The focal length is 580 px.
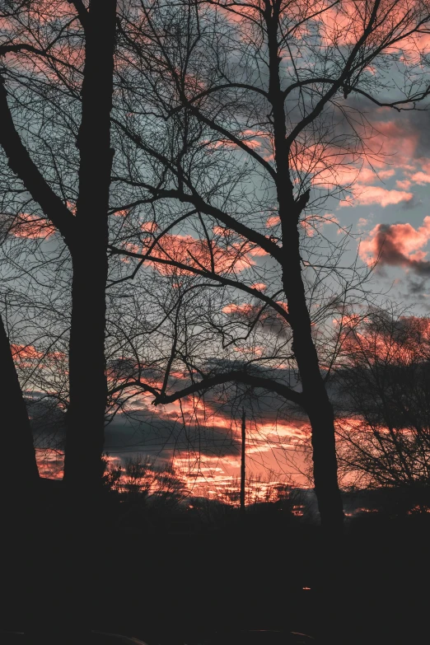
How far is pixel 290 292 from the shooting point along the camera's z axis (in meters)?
7.38

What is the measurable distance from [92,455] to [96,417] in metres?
0.26

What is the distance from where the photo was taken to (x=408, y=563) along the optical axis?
58.6 ft

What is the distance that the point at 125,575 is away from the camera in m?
17.2

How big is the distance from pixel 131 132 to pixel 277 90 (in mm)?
2366

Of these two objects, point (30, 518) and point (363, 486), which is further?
point (363, 486)

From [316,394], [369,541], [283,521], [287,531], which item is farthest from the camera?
[283,521]

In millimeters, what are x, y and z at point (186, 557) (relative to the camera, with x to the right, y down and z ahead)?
(-942, 7783, 19062)

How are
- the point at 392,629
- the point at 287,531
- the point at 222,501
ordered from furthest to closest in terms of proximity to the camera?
the point at 222,501 → the point at 287,531 → the point at 392,629

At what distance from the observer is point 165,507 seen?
5941cm

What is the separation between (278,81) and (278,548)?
647 inches

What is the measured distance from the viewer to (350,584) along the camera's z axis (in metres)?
6.54

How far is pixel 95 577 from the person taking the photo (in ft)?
12.5

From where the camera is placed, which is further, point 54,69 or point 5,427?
point 54,69

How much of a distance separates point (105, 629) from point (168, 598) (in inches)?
157

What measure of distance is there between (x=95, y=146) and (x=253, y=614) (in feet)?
50.9

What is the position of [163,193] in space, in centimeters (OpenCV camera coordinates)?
(-63, -158, 704)

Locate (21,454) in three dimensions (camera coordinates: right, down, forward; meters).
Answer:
(-1.27, 0.86, 3.77)

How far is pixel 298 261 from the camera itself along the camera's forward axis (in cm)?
748

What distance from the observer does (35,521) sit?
146 inches

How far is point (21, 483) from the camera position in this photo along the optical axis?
3.74m

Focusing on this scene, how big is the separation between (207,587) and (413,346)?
35.5 feet

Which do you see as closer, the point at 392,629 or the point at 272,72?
the point at 272,72
